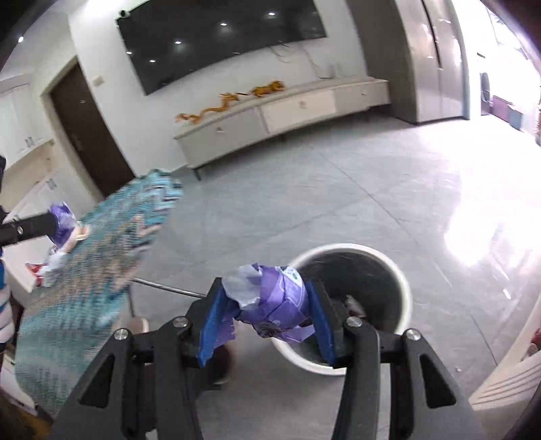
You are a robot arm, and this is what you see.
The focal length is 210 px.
Prompt: How far does the low TV cabinet @ (287, 114) lie from the point of view of this shot? Answer in a sentence.
Response: Relative to the camera, the low TV cabinet @ (287, 114) sits at a depth of 1.351 metres.

Prompt: Pick the farther one: the point at (173, 186) or the point at (281, 99). Answer in a sentence.
Response: Of the point at (173, 186) and the point at (281, 99), the one farther from the camera is the point at (281, 99).

Prompt: Let me know whether the point at (250, 85) is farther from the camera than 0.9 metres. True or false?
Response: True.

Prompt: Find the depth of the point at (314, 192). Answer in a sentence.
Response: In camera coordinates, the point at (314, 192) has a depth of 0.972 metres.

